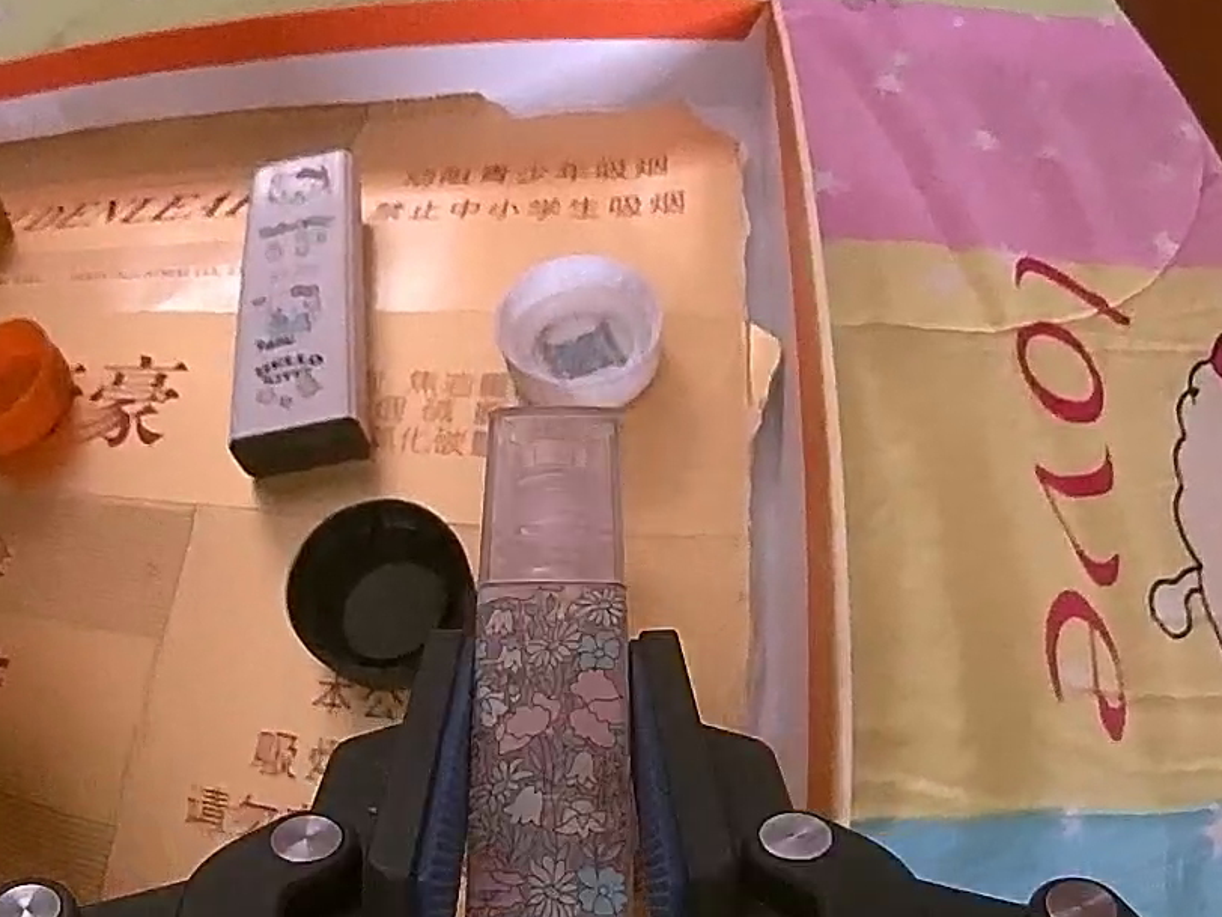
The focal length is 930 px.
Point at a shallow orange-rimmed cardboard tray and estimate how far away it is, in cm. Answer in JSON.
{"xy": [79, 559], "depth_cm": 16.3}
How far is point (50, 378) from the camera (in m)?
0.18
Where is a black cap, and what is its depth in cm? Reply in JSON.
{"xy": [379, 580], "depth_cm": 14.8}
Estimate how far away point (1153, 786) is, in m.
0.12
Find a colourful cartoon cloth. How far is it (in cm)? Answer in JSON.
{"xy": [1141, 654], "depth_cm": 13.8}
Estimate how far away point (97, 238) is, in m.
0.22
